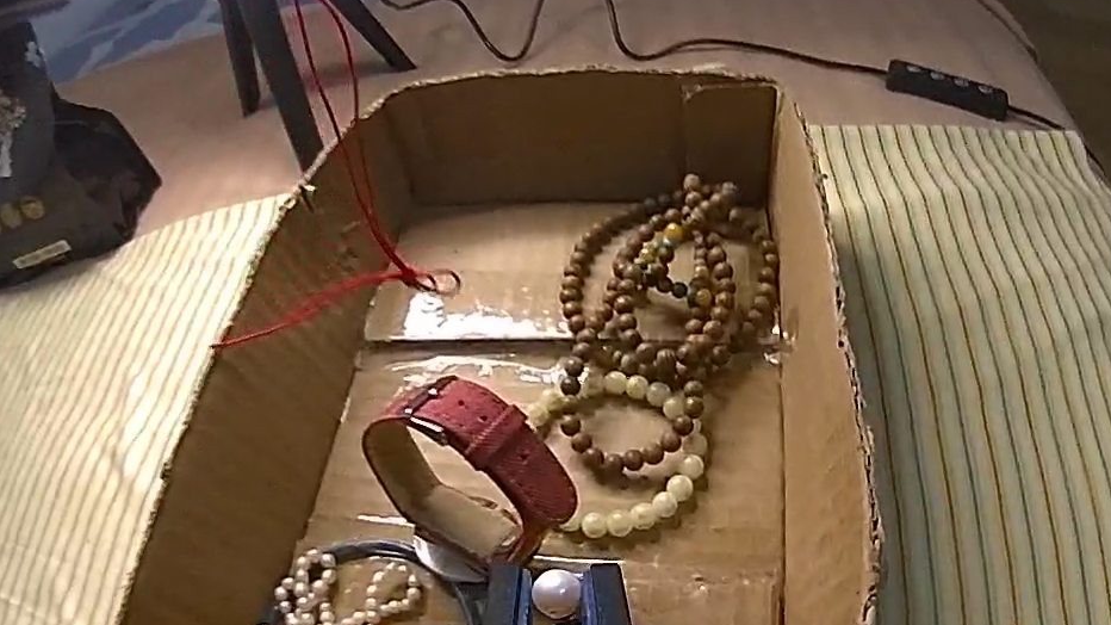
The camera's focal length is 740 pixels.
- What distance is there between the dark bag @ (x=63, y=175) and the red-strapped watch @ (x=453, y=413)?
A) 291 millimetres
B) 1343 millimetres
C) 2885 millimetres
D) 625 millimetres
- A
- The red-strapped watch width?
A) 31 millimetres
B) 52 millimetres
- B
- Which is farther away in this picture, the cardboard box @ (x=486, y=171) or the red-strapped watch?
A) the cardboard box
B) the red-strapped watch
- A
